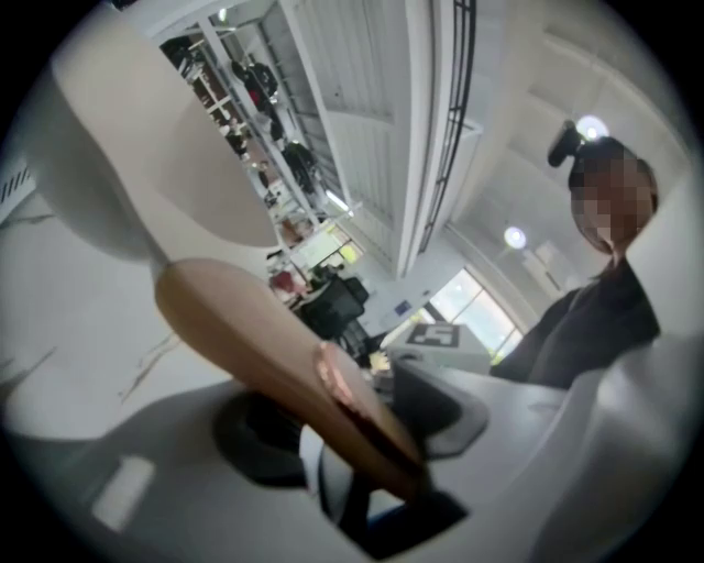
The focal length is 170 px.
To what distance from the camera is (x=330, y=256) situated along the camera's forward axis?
18.210 ft

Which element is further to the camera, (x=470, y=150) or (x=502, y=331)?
(x=502, y=331)

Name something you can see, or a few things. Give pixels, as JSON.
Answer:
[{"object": "handle", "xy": [265, 353]}]

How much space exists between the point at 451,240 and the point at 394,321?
10.847 feet

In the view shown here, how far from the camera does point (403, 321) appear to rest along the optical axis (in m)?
4.33

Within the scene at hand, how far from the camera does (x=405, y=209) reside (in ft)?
7.18

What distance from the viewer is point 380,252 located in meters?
4.99

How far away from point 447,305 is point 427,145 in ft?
13.78

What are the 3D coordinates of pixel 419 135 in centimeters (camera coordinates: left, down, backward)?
(-65.8, -146.0, -126.8)

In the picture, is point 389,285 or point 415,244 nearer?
point 415,244

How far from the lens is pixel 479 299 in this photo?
14.354ft

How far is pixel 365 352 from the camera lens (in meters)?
3.90

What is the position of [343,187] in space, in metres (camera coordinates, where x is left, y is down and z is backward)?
(0.095, -0.904, -1.458)

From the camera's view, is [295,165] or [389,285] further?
[389,285]

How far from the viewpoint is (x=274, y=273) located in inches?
67.19

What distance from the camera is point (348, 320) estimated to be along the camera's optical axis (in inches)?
68.72

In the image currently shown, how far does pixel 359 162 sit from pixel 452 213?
10.944 feet

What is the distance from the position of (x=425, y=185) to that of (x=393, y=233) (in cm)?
126.2
